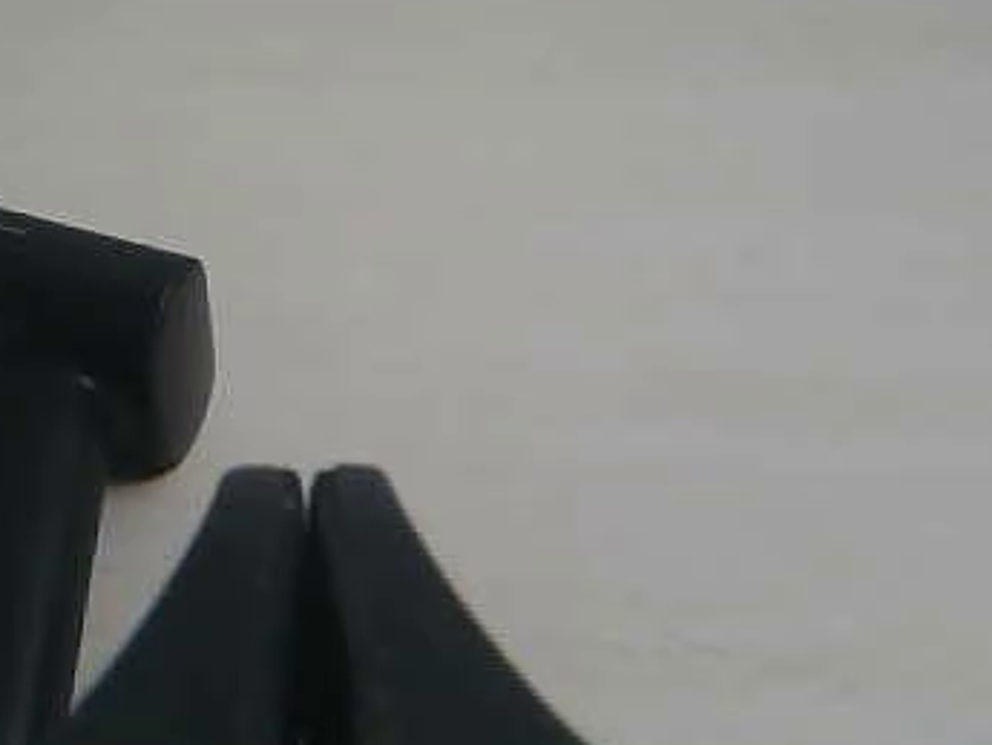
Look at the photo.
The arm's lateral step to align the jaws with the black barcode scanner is 6.0 centimetres to the left.
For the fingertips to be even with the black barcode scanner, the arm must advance 21.7 centimetres.
